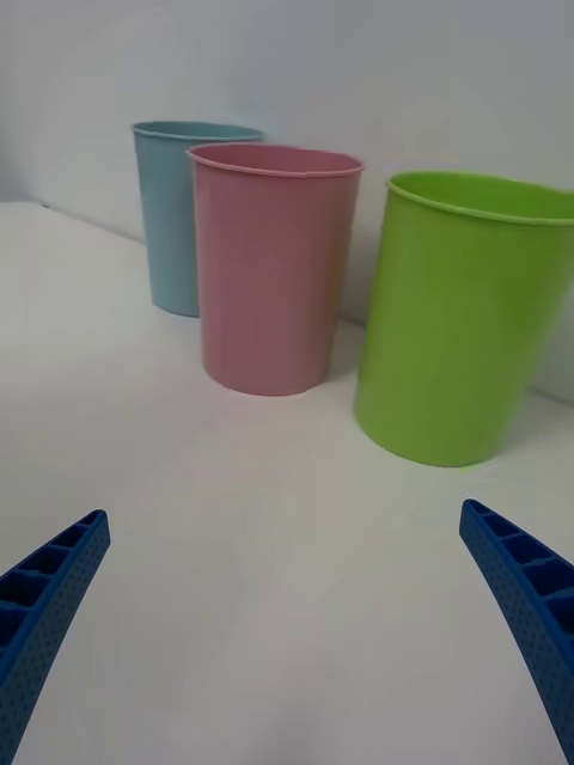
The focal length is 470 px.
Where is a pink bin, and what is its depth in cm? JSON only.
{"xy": [272, 245], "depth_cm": 41.0}
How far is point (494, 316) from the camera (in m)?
0.339
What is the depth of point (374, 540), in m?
0.353
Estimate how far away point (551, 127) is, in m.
0.438
